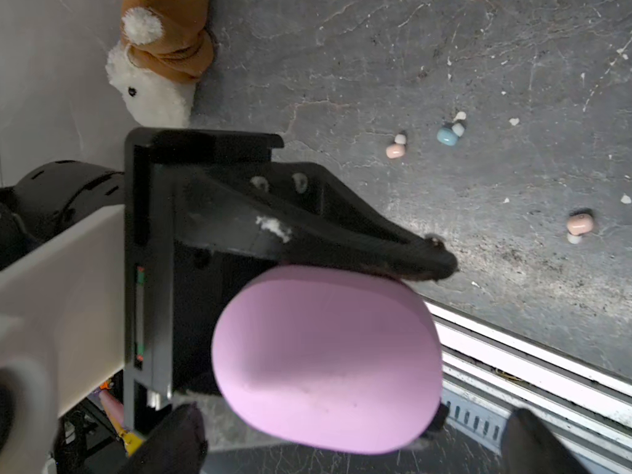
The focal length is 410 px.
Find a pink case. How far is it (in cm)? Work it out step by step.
Pixel: (324, 341)
Edges: (212, 341), (442, 375)
Size in the image = sqrt((442 - 212)**2 + (375 - 341)**2) = 232 px
True size ~ 6.0 cm
Depth = focal length * true size / size in the image = 410 * 6.0 / 232 = 10.6 cm
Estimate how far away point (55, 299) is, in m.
0.10
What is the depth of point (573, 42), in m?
0.36
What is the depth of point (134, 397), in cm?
13.9
